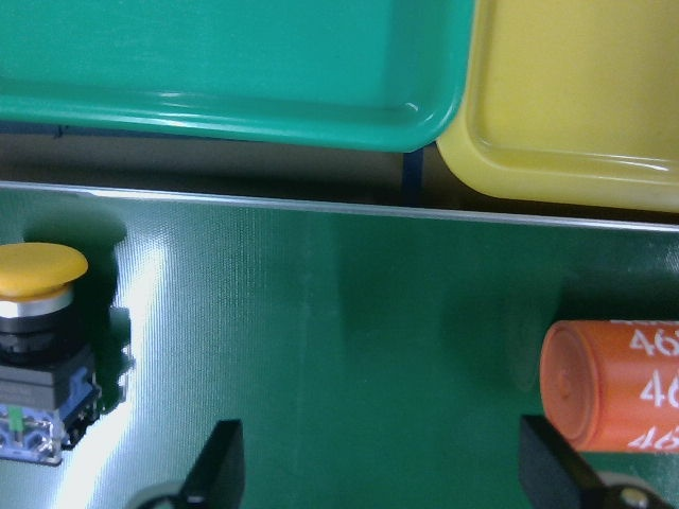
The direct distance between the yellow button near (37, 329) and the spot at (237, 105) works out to 5.2 inches.
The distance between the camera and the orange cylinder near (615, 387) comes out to 6.5 inches.
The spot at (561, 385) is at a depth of 7.3 inches.
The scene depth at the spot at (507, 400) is 7.9 inches.
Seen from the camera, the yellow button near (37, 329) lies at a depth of 6.9 inches.
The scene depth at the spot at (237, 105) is 9.4 inches.
